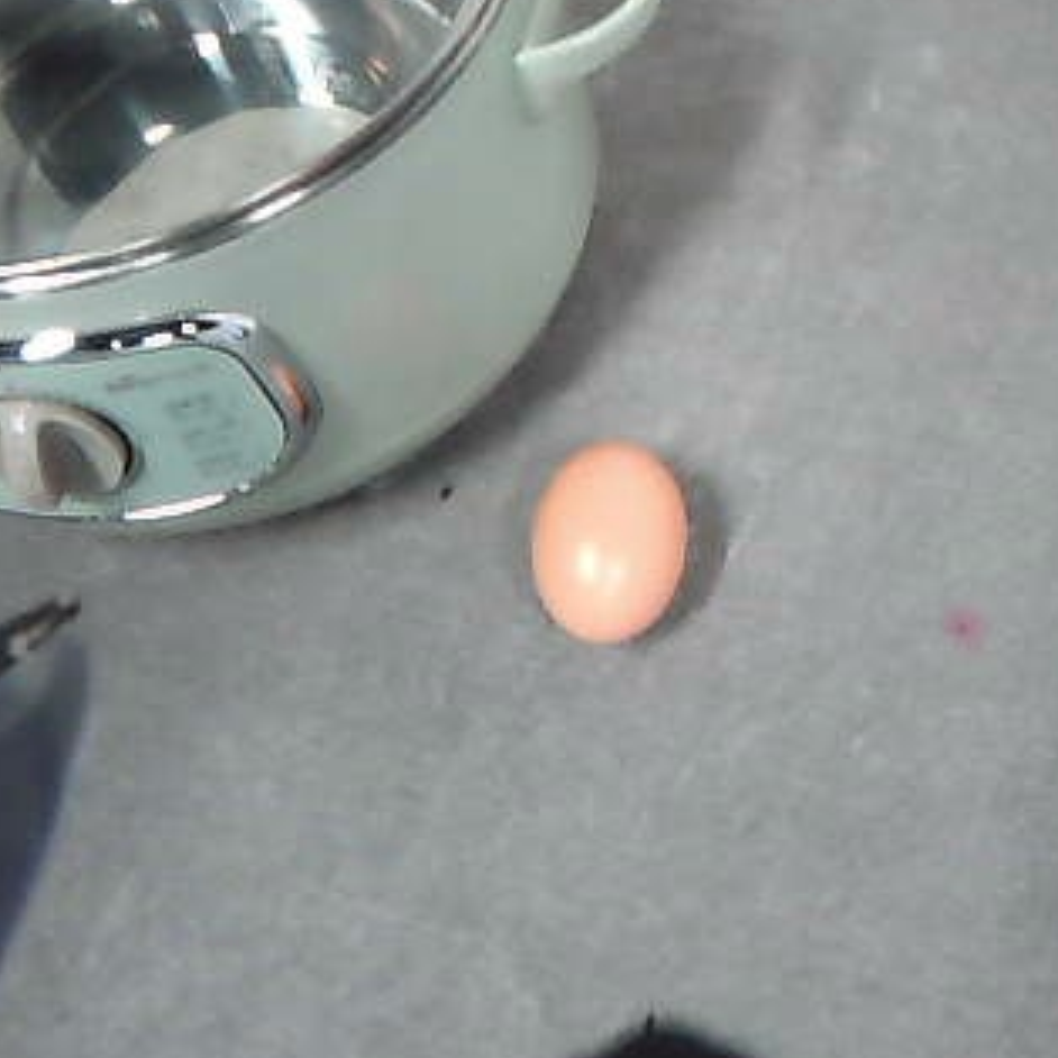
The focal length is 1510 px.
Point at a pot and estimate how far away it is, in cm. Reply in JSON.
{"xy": [122, 82], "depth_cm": 51.9}
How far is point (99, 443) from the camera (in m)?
0.380
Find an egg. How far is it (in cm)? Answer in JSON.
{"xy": [608, 537], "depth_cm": 40.8}
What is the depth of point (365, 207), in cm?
37.2
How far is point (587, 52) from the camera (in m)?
0.401
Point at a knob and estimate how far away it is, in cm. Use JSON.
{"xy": [55, 453], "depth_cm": 38.0}
